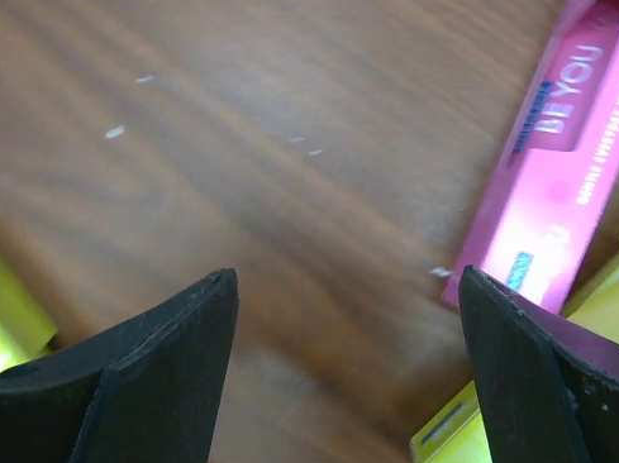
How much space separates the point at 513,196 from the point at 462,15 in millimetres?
90

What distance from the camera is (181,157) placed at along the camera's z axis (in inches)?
8.48

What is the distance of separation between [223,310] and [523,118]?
0.470 ft

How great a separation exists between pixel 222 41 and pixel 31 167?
9.8 cm

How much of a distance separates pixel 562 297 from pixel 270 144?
12.9cm

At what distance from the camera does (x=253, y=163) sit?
0.699 feet

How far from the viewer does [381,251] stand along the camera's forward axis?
0.686ft

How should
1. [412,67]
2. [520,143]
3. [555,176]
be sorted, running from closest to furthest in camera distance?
1. [555,176]
2. [520,143]
3. [412,67]

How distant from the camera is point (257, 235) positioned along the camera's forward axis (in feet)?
0.699

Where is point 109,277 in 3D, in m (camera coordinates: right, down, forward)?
(-0.084, 0.019, 0.218)

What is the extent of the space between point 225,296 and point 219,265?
75mm

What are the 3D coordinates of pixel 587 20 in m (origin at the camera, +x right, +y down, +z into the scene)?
(0.109, -0.083, 0.183)

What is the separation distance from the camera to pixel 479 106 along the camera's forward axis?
0.675 ft

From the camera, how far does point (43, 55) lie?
0.722 ft

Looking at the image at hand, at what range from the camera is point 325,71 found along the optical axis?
211 mm

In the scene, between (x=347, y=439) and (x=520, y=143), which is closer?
(x=520, y=143)

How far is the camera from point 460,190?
20.6cm

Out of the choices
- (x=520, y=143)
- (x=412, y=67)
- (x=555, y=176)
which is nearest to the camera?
(x=555, y=176)

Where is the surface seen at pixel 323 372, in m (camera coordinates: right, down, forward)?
(0.006, 0.059, 0.211)

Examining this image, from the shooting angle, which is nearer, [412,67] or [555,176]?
[555,176]

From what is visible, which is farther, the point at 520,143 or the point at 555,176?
the point at 520,143

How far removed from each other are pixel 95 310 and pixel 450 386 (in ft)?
0.502

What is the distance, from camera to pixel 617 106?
16.5 cm
